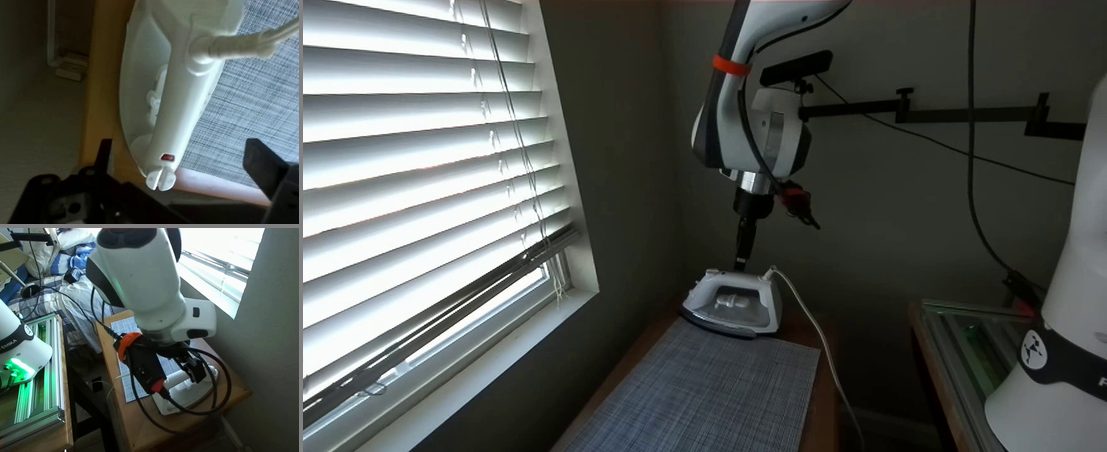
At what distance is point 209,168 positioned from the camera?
0.383 meters

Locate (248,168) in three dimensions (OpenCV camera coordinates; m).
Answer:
(0.063, 0.036, 0.160)

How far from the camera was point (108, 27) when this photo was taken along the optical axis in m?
0.262

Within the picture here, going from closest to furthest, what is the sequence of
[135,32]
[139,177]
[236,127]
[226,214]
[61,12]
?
1. [226,214]
2. [135,32]
3. [236,127]
4. [139,177]
5. [61,12]

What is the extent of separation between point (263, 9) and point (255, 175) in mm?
193

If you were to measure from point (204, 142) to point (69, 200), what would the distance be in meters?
0.274

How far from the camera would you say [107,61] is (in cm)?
28.1

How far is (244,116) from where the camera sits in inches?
13.15

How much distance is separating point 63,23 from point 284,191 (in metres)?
0.896

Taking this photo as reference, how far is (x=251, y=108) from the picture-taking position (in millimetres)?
327

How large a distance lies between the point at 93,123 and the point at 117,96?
0.169 ft

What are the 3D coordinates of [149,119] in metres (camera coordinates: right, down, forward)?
(-0.001, 0.010, 0.319)

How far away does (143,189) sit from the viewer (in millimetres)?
412

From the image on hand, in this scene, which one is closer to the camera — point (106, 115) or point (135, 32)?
point (135, 32)

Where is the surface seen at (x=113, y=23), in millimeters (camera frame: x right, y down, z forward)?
(-38, -94, 261)

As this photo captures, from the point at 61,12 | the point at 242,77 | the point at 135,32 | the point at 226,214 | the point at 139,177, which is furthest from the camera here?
the point at 61,12

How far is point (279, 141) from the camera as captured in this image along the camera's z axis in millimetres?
357

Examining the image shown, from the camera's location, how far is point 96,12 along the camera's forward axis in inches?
10.02

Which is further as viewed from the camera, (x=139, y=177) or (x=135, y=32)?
(x=139, y=177)

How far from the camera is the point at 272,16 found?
0.884ft

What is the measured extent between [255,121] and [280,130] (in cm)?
4.1

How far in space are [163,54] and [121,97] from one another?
0.074m

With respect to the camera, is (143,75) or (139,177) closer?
(143,75)
